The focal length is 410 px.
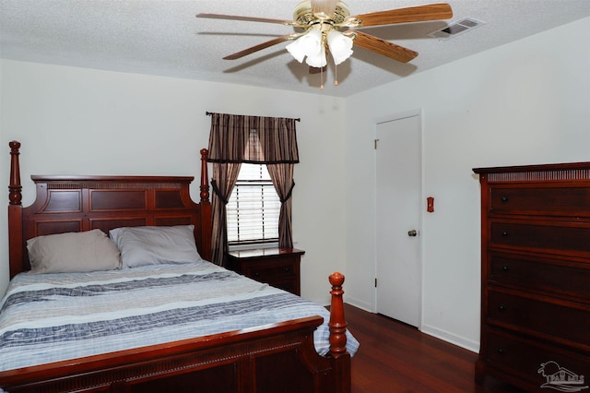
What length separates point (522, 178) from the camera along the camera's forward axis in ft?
8.90

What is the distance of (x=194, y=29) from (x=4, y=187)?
221 cm

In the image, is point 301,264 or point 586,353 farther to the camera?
point 301,264

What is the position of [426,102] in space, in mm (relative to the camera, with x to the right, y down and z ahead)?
(1299, -925, 4016)

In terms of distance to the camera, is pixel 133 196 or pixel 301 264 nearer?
pixel 133 196

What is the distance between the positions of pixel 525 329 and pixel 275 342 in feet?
5.74

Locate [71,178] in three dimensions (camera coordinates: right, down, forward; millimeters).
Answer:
(-1979, -159, 3596)

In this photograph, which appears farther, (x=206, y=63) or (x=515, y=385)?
(x=206, y=63)

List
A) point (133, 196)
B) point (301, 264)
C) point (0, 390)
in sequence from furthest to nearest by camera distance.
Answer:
point (301, 264) → point (133, 196) → point (0, 390)

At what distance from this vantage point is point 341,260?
5.18m

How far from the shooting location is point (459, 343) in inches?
144

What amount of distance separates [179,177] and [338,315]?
2.51 m

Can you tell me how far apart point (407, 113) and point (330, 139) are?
1158mm

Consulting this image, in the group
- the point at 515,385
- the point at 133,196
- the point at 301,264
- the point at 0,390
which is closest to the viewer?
the point at 0,390

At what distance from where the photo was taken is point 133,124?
13.1 feet

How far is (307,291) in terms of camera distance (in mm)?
4930

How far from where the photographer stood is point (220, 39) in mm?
3143

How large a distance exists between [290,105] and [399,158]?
1437mm

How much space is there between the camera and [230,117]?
4406 mm

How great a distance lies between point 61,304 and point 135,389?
925 mm

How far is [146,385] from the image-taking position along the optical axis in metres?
1.69

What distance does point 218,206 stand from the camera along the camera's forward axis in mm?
4301

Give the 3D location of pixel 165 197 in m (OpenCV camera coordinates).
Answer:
(-1.28, 0.01, 4.00)
